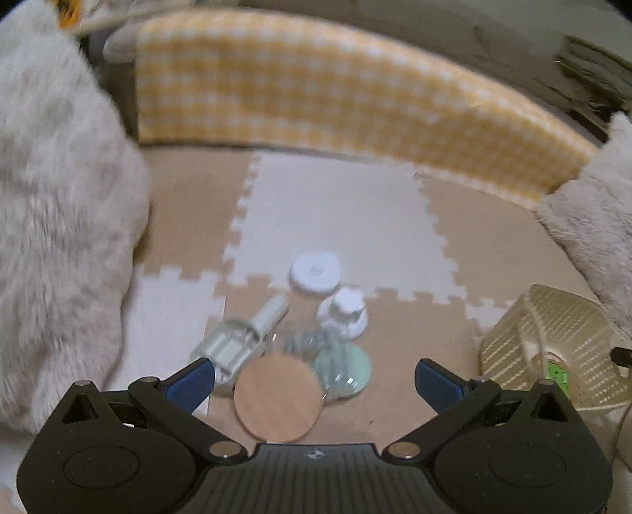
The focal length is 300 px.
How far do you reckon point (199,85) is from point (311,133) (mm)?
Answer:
Looks like 205 mm.
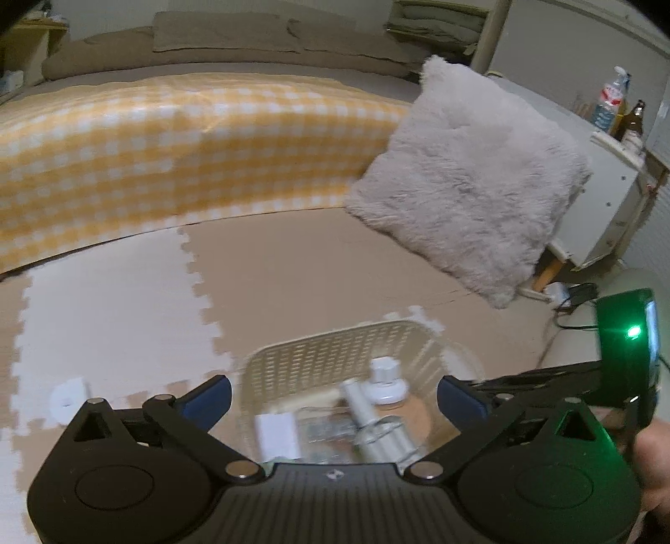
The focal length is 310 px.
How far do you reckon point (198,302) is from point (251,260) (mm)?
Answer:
Looks like 110 mm.
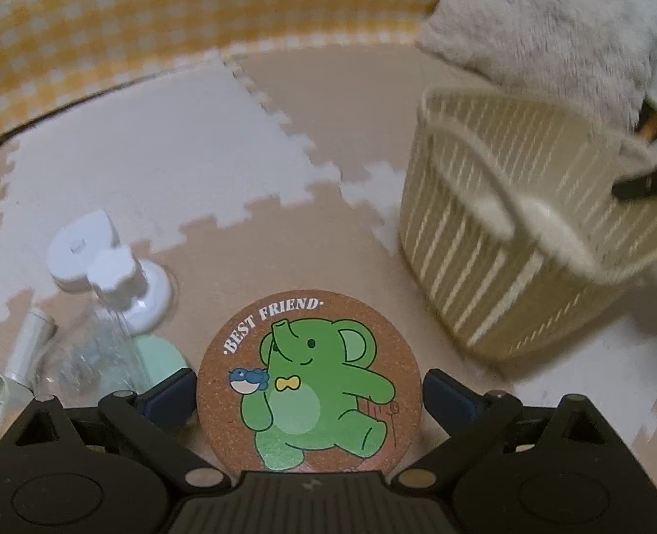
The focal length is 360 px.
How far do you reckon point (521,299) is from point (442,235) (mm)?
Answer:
Looks like 50 mm.
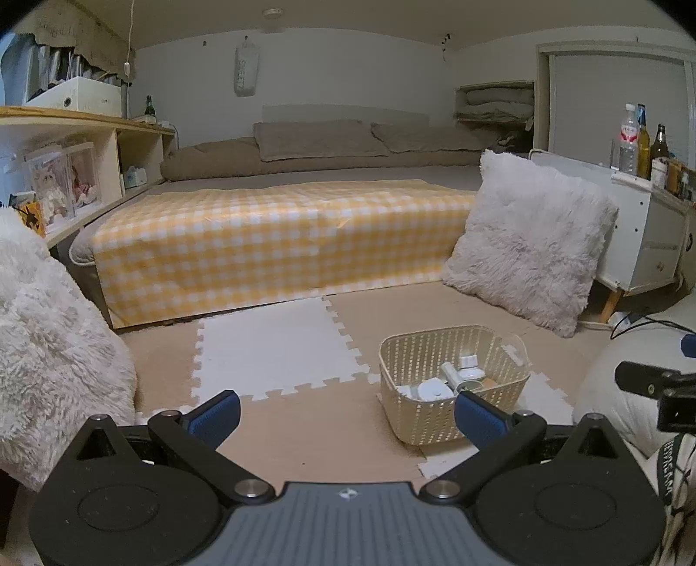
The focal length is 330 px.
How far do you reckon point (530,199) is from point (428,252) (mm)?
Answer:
Looks like 294 mm.
